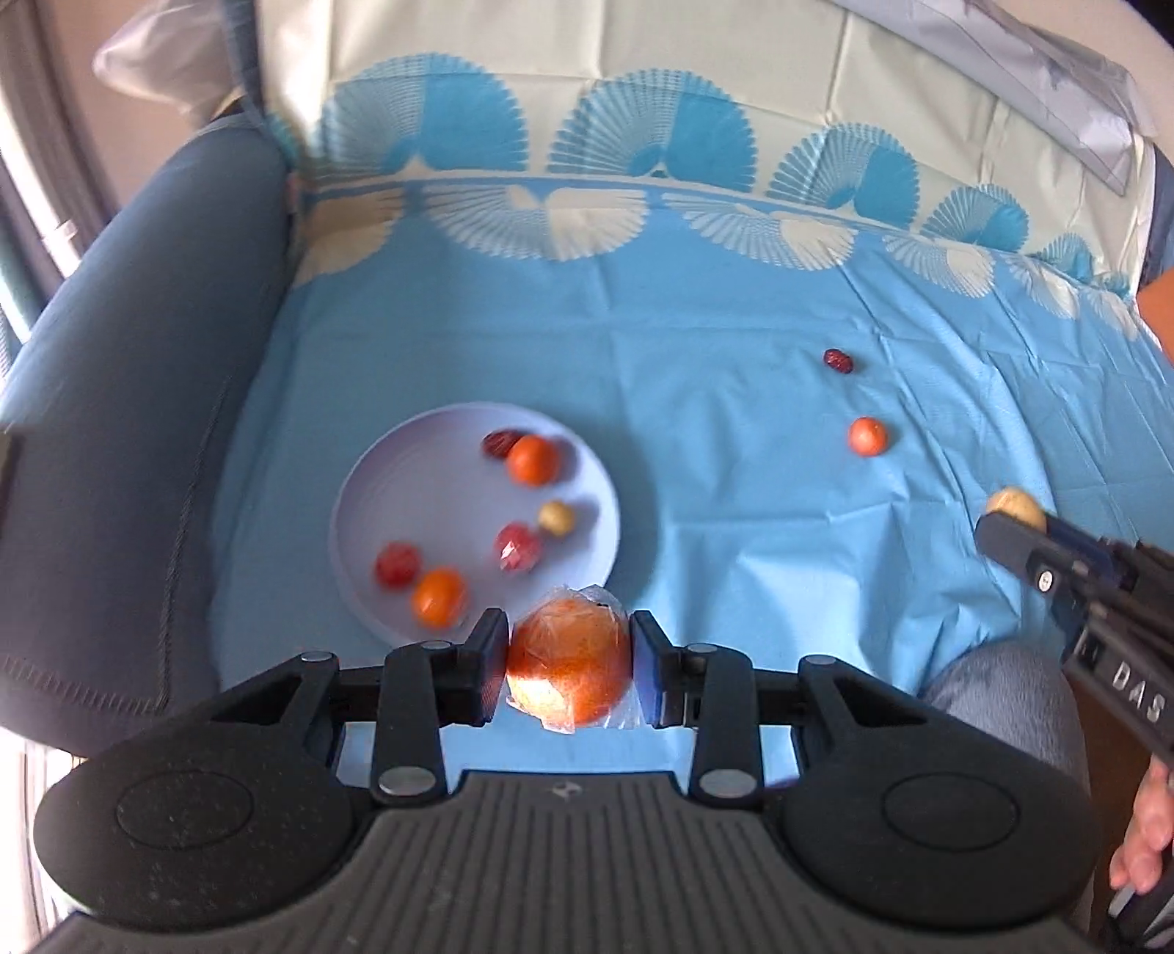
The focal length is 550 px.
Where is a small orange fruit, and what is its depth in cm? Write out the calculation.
Location: (532, 461)
Edges: (508, 454), (559, 467)
Apparent span = √((559 − 508)² + (467 − 454)²) = 53 px
Physical span ≈ 3.7 cm
Distance = focal length × physical span / apparent span = 550 × 3.7 / 53 = 38.4 cm
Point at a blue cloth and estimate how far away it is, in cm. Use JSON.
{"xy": [679, 349], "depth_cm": 49.1}
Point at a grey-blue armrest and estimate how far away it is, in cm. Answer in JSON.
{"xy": [128, 385], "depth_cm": 27.9}
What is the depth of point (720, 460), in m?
0.429
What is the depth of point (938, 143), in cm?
55.0
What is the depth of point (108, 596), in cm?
23.0
